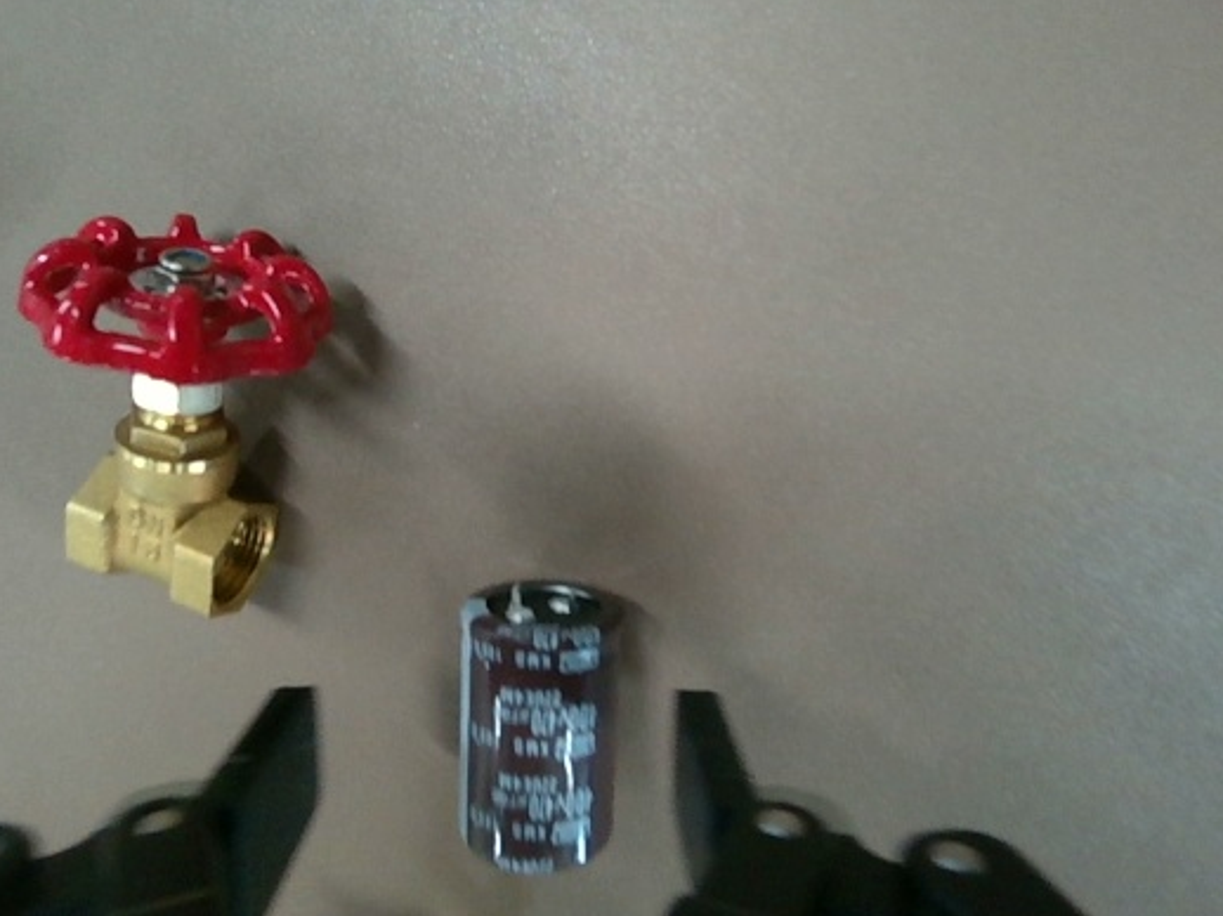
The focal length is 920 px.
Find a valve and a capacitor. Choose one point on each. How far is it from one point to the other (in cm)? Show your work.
Valve: at (204, 312), depth ≈ 15.2 cm
Capacitor: at (539, 636), depth ≈ 16.1 cm
Difference in the image plane ≈ 7.9 cm
Depth difference = 16.1 − 15.2 = 0.9 cm
Total distance = √(difference in the image plane² + depth difference²) = √(7.9² + 0.9²) = 8.0 cm
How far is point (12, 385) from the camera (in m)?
0.204
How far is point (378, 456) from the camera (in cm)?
18.8
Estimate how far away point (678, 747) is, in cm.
15.4
